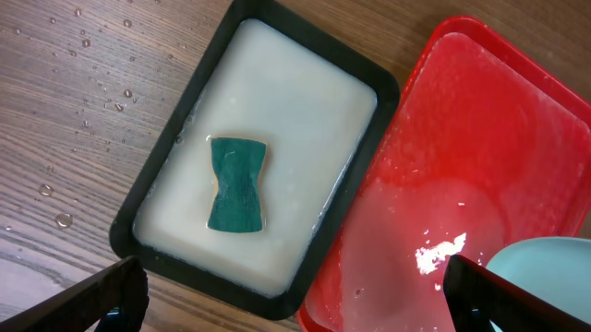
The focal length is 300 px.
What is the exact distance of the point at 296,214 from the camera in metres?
0.323

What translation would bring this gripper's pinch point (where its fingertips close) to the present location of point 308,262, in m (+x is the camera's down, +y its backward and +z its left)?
(0.069, -0.226, -0.014)

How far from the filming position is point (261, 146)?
291 mm

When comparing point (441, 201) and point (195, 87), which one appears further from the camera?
point (441, 201)

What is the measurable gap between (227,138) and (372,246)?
7.85 inches

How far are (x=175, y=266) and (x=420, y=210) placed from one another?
275 millimetres

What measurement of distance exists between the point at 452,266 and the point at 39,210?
34.4 cm

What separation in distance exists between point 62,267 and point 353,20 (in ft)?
1.282

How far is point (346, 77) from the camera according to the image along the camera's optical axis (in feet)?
1.085

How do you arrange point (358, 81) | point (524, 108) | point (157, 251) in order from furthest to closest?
point (524, 108) → point (358, 81) → point (157, 251)

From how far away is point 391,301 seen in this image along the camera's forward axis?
1.133ft

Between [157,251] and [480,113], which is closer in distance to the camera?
[157,251]

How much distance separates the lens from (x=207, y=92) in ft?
0.996

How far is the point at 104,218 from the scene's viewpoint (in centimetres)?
28.8

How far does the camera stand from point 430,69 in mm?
351

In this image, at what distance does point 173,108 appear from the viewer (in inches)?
11.79

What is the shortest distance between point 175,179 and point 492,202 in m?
0.373

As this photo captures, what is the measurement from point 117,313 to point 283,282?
256 mm

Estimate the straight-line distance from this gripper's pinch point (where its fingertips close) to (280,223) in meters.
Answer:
0.227

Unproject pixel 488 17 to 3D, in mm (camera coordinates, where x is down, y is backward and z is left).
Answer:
(-187, -370, -238)

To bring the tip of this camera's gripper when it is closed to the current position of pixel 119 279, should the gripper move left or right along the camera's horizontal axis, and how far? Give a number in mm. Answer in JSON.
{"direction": "left", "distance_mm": 48}

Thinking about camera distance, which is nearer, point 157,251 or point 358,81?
point 157,251

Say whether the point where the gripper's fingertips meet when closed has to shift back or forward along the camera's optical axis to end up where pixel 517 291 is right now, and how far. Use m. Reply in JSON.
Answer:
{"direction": "back", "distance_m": 0.026}

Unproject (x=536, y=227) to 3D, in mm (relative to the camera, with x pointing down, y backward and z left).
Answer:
(79, -383, -310)

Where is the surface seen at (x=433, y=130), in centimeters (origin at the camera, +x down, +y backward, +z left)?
(-4.2, -35.3, -16.1)

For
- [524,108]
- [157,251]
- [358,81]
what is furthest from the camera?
[524,108]

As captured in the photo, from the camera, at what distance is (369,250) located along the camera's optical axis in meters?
0.339
